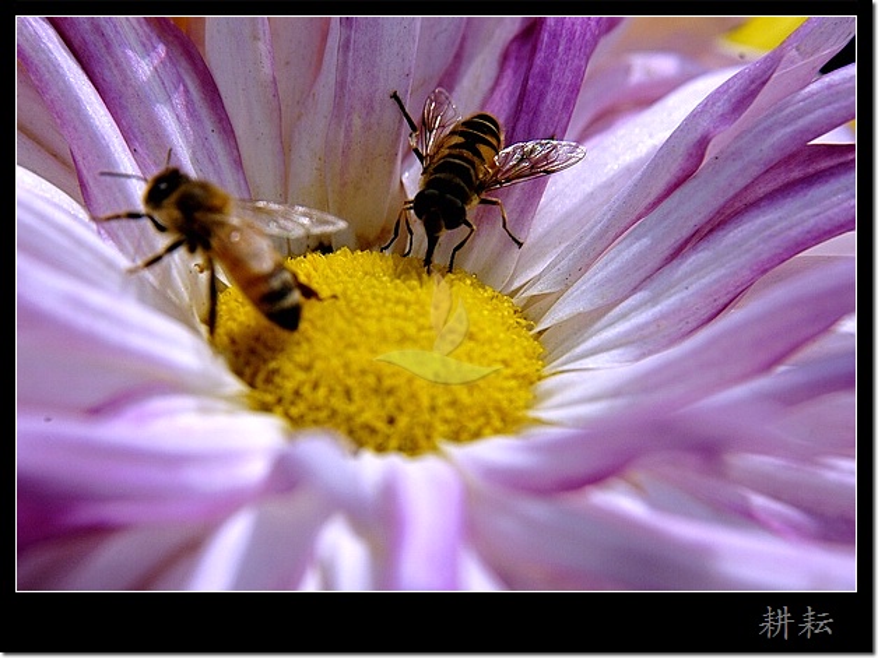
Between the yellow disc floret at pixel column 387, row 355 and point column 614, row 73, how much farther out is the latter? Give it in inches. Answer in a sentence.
Depth difference is 1.1 in.
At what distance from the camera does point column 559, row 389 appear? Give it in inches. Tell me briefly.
3.9 in from the camera.
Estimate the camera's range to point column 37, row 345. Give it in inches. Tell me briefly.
Around 3.3 in.
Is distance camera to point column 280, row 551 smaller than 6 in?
Yes
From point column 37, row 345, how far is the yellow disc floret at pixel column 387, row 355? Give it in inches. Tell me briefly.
~0.8 in
